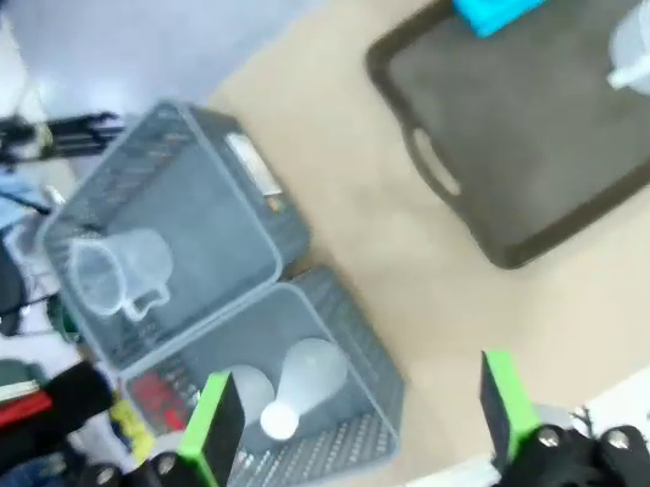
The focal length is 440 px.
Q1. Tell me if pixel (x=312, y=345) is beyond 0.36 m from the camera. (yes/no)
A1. Yes

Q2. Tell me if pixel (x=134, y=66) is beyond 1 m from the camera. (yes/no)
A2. Yes

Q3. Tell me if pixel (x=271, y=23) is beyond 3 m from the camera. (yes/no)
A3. No

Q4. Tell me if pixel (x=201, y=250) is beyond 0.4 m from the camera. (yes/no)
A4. Yes

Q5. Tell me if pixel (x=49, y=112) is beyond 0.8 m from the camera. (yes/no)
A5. Yes

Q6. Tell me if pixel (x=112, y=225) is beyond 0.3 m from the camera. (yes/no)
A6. Yes

